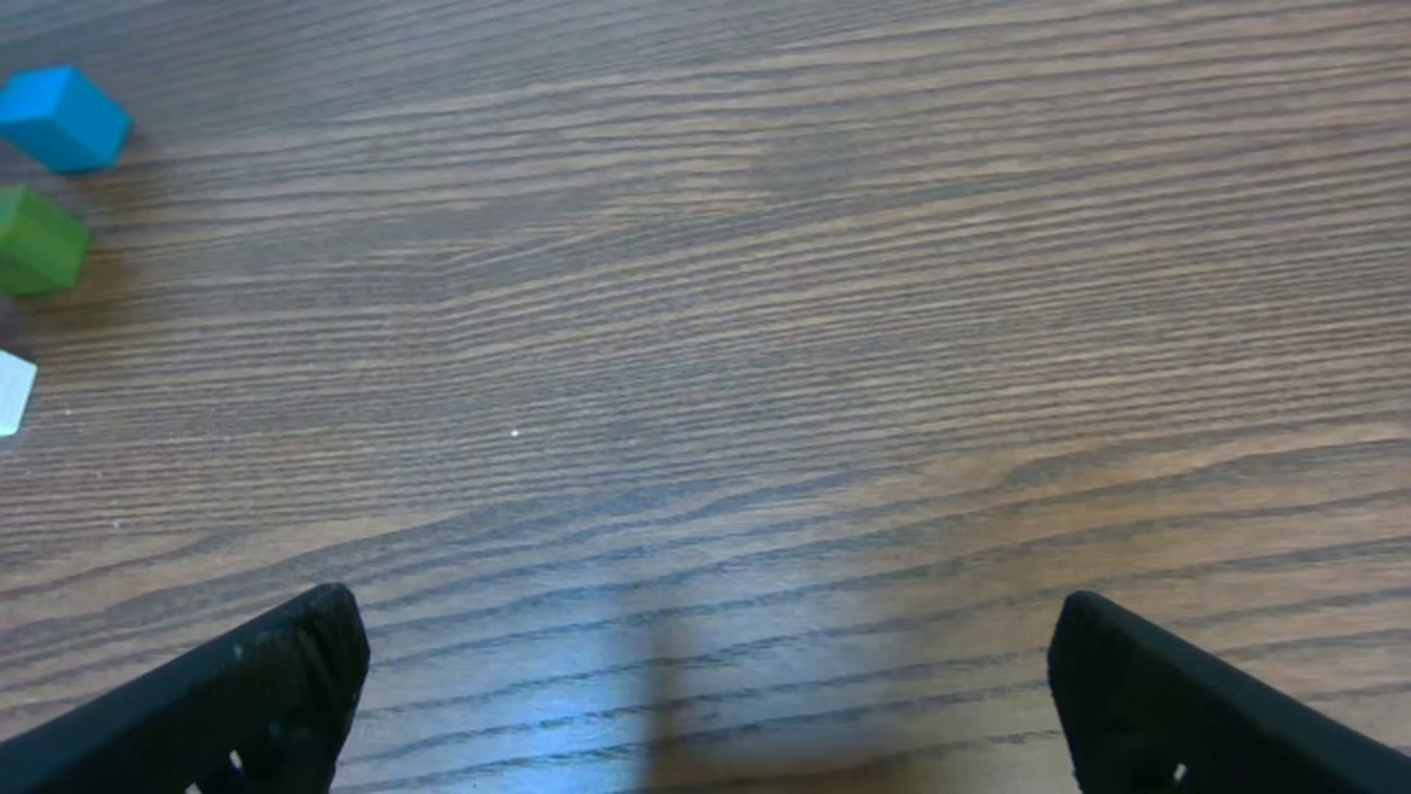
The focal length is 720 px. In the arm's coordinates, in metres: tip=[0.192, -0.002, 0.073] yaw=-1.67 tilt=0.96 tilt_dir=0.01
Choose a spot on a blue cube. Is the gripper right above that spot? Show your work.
Blue cube: pixel (62, 115)
Where the gripper would land: (752, 686)
Gap right in the image ~ -0.261 m
Gap up in the image ~ 0.196 m
Image right, in the arm's axes = (cos(yaw), sin(yaw)) = (cos(-1.67), sin(-1.67)) = (-0.099, -0.995)
Image up, in the arm's axes = (-sin(yaw), cos(yaw)) = (0.995, -0.099)
Move = gap right * image right + gap up * image up = -0.261 * (-0.099, -0.995) + 0.196 * (0.995, -0.099) = (0.221, 0.240) m
Target = tip + move = (0.192, -0.002) + (0.221, 0.240) = (0.413, 0.238) m
Distance to move = sqrt(0.221**2 + 0.240**2) = 0.326 m
Lined up (within 0.02 m)? 0.326 >= 0.02, so no
